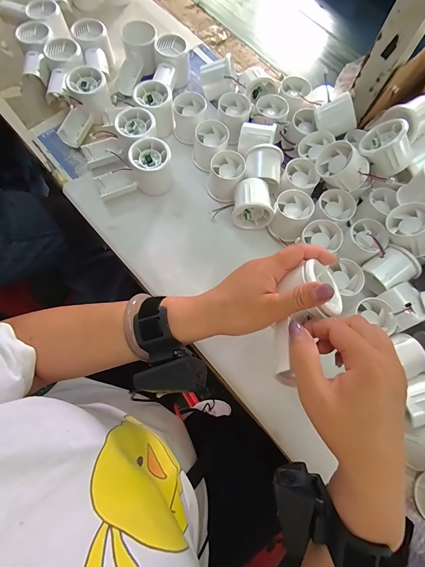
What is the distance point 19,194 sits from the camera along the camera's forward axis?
61.0 centimetres

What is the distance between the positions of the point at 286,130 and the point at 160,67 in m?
0.232

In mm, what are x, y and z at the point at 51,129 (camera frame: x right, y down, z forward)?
(-267, -254, 470)

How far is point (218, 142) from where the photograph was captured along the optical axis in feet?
1.409

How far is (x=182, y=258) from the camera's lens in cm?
41.0

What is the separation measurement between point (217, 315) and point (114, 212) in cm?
26.5

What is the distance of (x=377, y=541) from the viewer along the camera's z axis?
0.640 ft

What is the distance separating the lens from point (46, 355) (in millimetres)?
285

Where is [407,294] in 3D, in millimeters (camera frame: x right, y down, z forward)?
(243, 14, 355)

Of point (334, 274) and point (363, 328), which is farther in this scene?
point (334, 274)

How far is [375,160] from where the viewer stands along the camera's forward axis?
0.387 meters

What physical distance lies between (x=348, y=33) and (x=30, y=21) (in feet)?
2.613

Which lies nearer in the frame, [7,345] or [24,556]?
[24,556]

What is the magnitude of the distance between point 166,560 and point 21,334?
23.4cm

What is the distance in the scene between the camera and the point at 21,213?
0.607 metres

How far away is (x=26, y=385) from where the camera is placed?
280 mm

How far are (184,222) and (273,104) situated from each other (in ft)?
0.787

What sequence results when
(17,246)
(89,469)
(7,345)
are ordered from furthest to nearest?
1. (17,246)
2. (7,345)
3. (89,469)

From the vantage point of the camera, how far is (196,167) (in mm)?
457

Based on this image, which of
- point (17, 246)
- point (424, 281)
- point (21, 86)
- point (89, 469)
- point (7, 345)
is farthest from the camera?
point (17, 246)

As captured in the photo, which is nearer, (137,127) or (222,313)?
(222,313)

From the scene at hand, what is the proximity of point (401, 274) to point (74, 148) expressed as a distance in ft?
1.698

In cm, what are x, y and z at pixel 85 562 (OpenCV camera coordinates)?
(-7.9, 17.3, 17.6)
